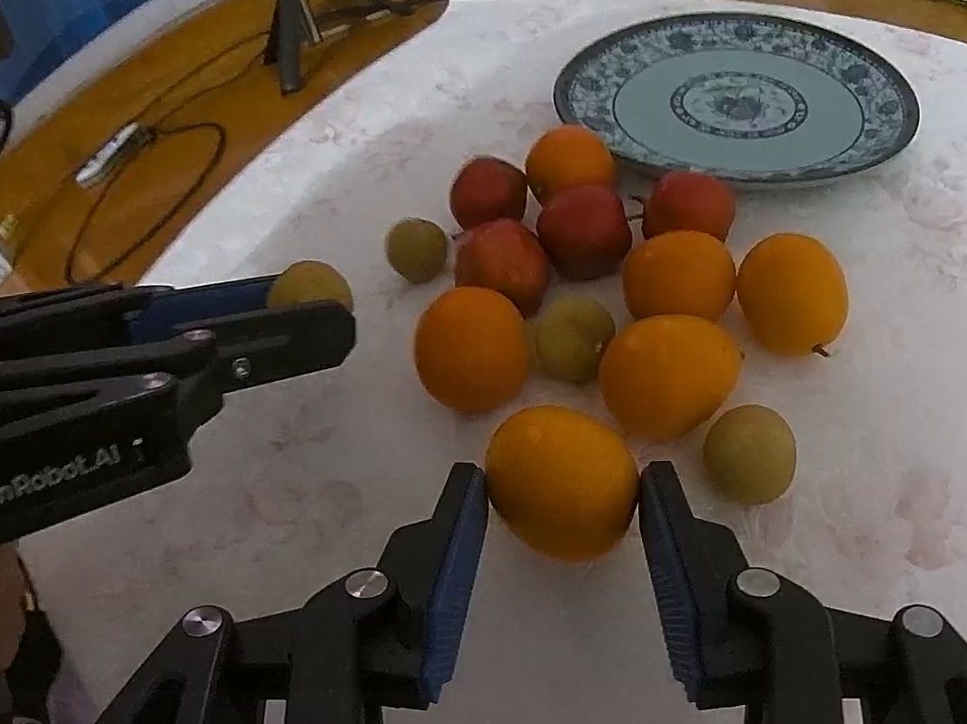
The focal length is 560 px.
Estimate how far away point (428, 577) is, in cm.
8.0
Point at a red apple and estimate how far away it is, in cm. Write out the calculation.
Location: (582, 222)
Edge pixels: (570, 188), (599, 276)
Span in pixels = sqrt((599 - 570)^2 + (276 - 188)^2) = 93 px
Physical span: about 3.1 cm
Distance = focal length * physical span / span in pixels = 560 * 3.1 / 93 = 18.7 cm
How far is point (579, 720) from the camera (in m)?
0.111
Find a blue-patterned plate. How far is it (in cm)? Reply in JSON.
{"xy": [744, 100], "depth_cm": 24.7}
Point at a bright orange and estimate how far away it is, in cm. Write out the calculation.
Location: (471, 349)
Edge pixels: (471, 287), (471, 414)
Span in pixels = 414 - 287 = 127 px
Physical span: about 3.6 cm
Distance = focal length * physical span / span in pixels = 560 * 3.6 / 127 = 15.9 cm
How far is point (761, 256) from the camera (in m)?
0.154
